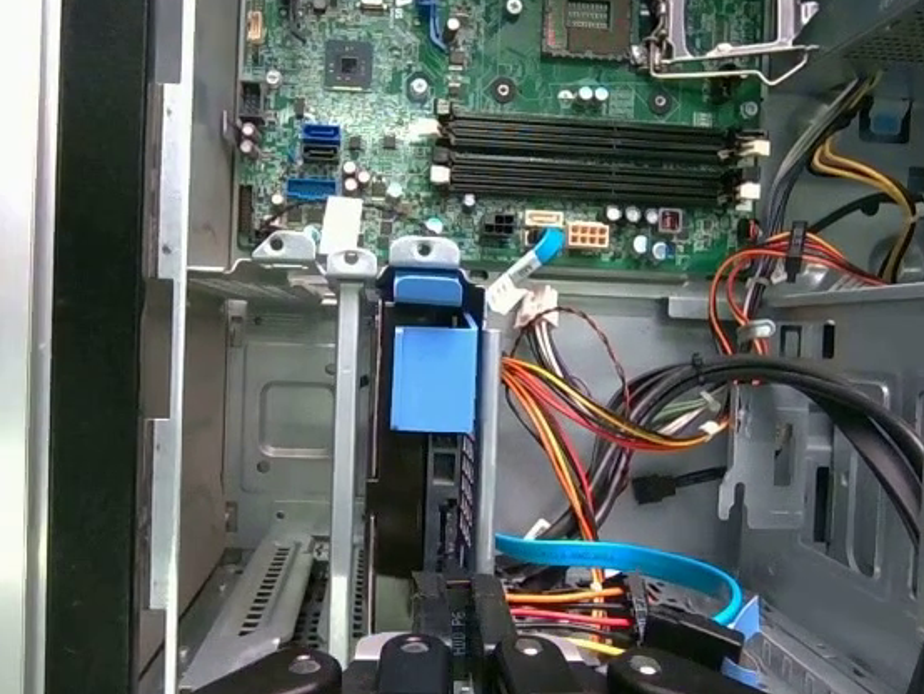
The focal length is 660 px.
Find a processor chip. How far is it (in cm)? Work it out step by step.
Pixel: (586, 4)
Opposite edges: (543, 11), (631, 16)
Size in pixels = √((631 - 543)² + (16 - 11)²) = 88 px
Physical size ≈ 4.1 cm
Depth = focal length · physical size / size in pixels = 660 · 4.1 / 88 = 30.7 cm
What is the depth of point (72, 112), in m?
0.141
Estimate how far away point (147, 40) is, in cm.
14.5
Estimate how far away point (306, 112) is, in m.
0.297
